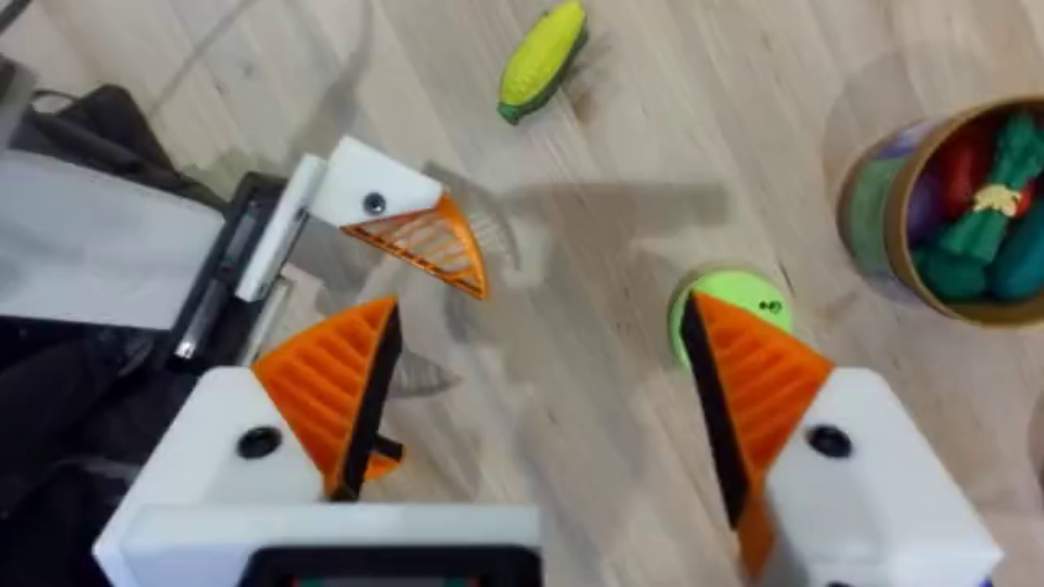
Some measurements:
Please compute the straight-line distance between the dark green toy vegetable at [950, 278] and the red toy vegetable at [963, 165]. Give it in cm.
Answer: 7.2
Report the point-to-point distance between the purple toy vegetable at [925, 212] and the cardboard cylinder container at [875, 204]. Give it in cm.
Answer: 3.4
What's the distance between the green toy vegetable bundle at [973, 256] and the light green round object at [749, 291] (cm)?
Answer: 13.4
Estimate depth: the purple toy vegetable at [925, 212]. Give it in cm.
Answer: 38.9
